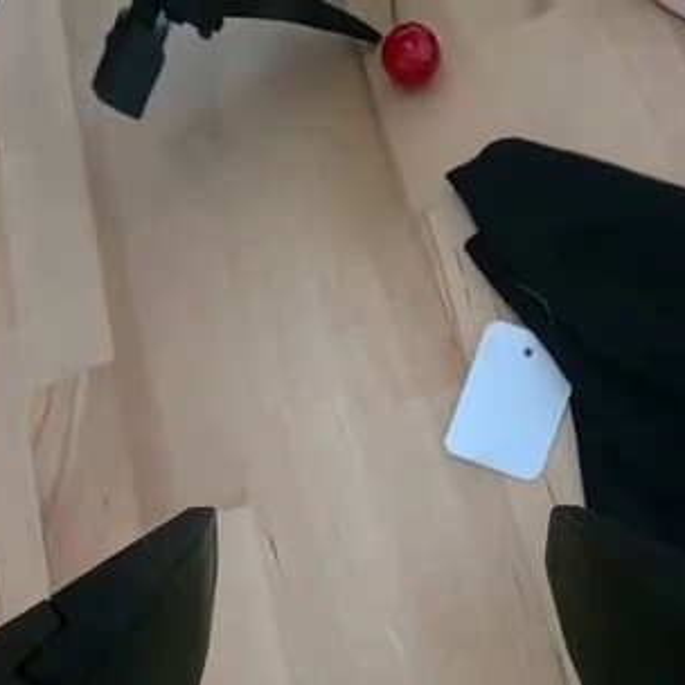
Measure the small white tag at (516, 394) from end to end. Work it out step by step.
Real size ≈ 5.0 cm
Edges: (489, 470), (536, 338)
Size in the image = √((536 − 489)² + (470 − 338)²) = 140 px
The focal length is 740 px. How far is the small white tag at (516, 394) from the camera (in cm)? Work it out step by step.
Depth = focal length × real size ÷ size in the image = 740 × 5.0 ÷ 140 = 26.4 cm
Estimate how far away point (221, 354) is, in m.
0.30
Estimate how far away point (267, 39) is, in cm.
33.6
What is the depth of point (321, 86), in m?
0.32
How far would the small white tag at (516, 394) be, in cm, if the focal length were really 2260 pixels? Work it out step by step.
Depth = focal length × real size ÷ size in the image = 2260 × 5.0 ÷ 140 = 80.7 cm
